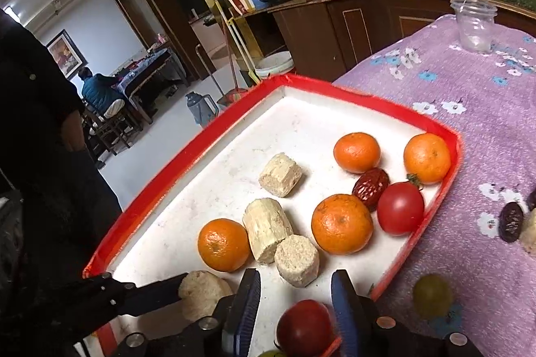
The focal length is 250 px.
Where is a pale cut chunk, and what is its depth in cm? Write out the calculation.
Position in the image: (296, 255)
Endpoints: (281, 242), (314, 279)
Size in pixels = √((314 − 281)² + (279 − 242)²) = 50 px
True size ≈ 2.9 cm
Depth = focal length × true size / size in pixels = 250 × 2.9 / 50 = 14.5 cm
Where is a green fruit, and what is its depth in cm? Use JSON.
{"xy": [431, 292], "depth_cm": 11.1}
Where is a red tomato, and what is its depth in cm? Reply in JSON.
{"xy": [305, 332], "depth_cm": 11.3}
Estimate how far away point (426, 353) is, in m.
0.064
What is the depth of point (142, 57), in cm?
337.9
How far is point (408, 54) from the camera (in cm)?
26.4
